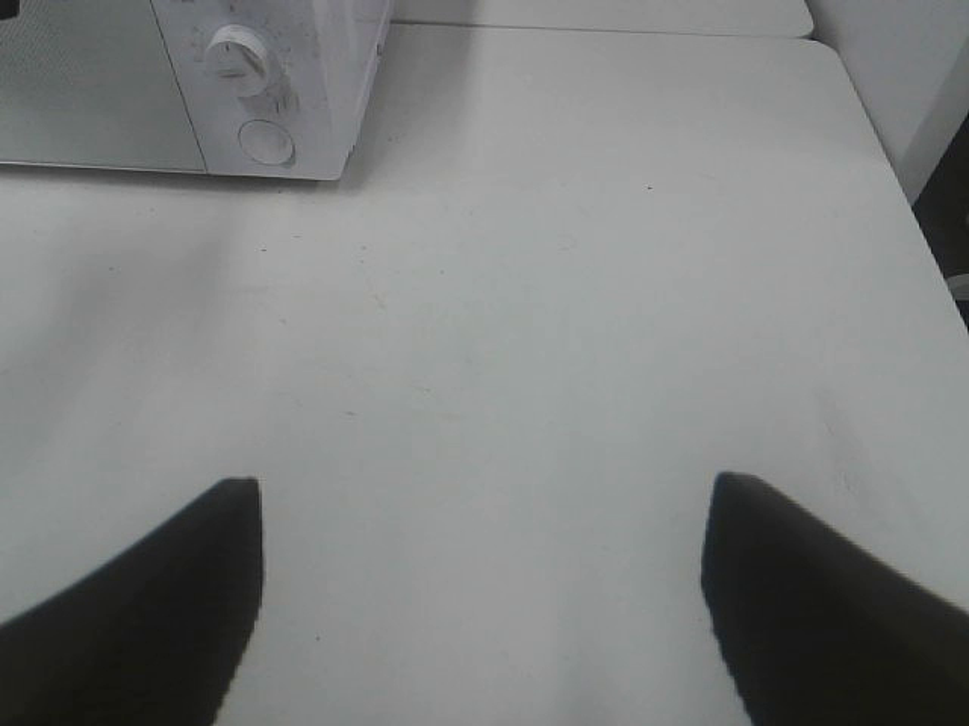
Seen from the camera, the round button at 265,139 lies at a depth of 50 cm.
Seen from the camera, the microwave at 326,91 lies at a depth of 47 cm.
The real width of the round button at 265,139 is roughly 4 cm.
